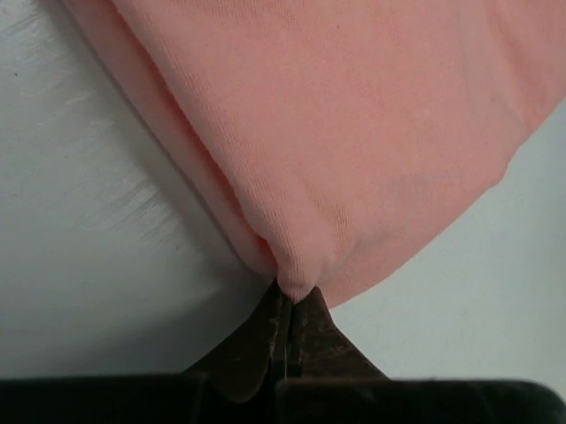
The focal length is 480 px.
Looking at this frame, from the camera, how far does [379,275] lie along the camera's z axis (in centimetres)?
16.0

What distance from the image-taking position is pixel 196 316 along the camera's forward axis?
133 millimetres

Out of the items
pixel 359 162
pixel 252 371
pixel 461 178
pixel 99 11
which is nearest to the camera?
pixel 252 371

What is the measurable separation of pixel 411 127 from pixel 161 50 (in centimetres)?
7.9

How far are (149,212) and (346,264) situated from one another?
59 millimetres

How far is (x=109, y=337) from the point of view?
0.118 metres

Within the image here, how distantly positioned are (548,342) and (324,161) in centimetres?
28.0

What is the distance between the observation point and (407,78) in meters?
0.144

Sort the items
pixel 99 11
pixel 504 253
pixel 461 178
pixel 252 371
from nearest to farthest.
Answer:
pixel 252 371, pixel 99 11, pixel 461 178, pixel 504 253

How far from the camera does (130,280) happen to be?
11.8 cm

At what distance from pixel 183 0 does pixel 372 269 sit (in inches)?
3.80

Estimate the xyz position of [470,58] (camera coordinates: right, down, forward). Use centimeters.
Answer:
(6.6, -5.4, 16.5)

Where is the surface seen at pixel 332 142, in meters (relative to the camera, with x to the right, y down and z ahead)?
(0.013, -0.019, 0.128)

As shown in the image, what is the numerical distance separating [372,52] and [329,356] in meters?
0.089

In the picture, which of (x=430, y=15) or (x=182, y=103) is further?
(x=430, y=15)

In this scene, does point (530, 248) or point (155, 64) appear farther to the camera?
point (530, 248)

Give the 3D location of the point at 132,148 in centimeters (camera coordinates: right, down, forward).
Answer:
(-3.5, -1.5, 11.3)

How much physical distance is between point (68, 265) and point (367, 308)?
11.0cm

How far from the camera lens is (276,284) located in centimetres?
13.8

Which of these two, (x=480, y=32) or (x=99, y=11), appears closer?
(x=99, y=11)

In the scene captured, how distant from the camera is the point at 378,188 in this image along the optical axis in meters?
0.137

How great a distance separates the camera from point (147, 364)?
12.6 centimetres

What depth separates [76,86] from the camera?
10.3cm
